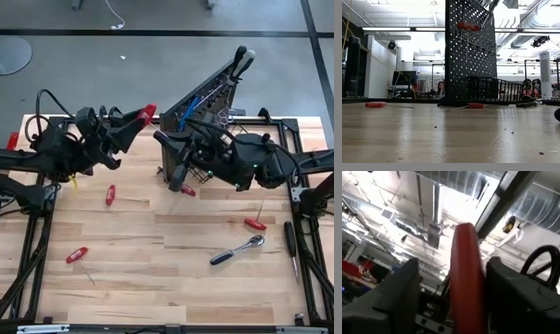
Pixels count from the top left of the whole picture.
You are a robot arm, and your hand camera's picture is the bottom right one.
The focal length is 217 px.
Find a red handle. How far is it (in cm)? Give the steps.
Pixel: (466, 279)
Edge pixels: (449, 287), (483, 285)
Size in the image = √((483 − 449)² + (287 − 285)²) = 34 px
Real size ≈ 1.5 cm
Depth = focal length × real size / size in the image = 217 × 1.5 / 34 = 9.6 cm
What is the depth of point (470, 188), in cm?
258.5
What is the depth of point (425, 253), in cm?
548.5
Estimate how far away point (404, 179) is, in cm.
394.3
